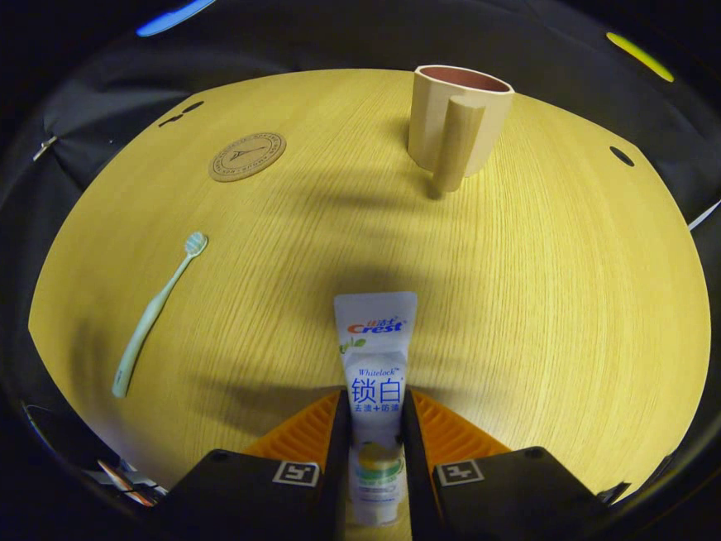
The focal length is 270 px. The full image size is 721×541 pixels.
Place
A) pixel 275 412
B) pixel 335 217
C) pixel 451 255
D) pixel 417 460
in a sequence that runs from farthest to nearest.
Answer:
pixel 335 217
pixel 451 255
pixel 275 412
pixel 417 460

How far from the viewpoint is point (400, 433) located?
0.112m

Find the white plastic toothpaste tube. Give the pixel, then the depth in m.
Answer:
(374, 363), 0.132 m

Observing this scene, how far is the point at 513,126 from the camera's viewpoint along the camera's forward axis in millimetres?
262

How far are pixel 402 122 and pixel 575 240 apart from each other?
0.769ft

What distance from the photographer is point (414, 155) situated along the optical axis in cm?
22.2

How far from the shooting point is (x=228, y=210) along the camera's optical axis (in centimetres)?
21.7

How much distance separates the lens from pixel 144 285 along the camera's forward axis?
18.9cm

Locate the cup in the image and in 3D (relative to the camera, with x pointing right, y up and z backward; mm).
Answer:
[458, 122], at (57, 100, -128)

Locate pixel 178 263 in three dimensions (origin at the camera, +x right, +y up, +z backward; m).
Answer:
(-0.162, 0.008, -0.196)

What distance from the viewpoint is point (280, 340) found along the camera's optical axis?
0.162 m

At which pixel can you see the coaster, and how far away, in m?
[248,156], 0.251 m

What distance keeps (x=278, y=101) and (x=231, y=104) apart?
0.370 feet

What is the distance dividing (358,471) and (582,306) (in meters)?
0.203

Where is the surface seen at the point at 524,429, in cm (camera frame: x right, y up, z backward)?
(10.6, -11.8, -11.9)

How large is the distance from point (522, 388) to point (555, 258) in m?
0.118

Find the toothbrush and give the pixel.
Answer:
(139, 339)

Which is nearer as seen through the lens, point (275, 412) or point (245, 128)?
point (275, 412)

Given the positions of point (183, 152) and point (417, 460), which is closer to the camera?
point (417, 460)

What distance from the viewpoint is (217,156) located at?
0.263 metres

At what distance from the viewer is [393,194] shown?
8.25 inches
